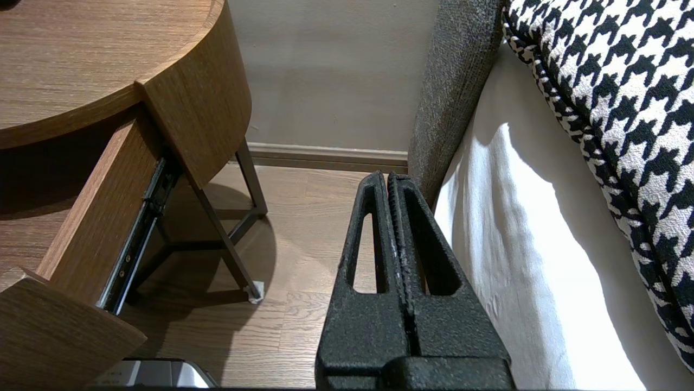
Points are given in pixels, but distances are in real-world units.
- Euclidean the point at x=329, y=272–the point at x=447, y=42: 74.3 centimeters
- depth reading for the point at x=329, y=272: 111.2 centimeters
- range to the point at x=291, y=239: 119.8 centimeters
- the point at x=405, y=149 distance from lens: 133.0 centimeters
